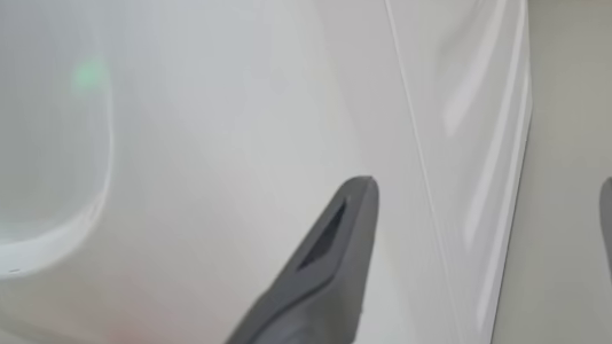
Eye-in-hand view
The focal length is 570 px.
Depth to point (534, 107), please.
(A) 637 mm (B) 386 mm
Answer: A
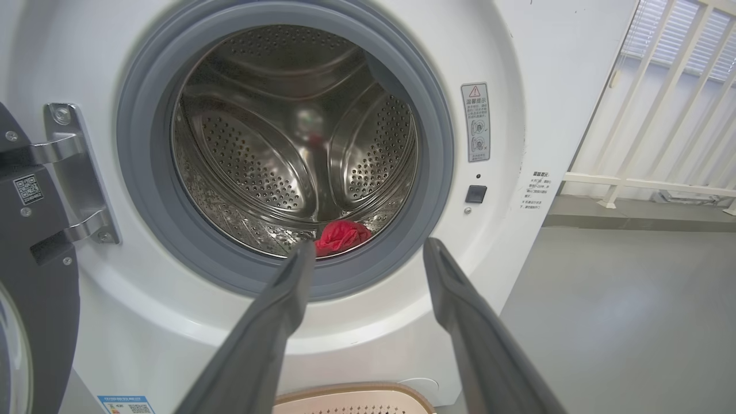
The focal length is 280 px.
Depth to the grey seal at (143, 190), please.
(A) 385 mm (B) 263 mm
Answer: B
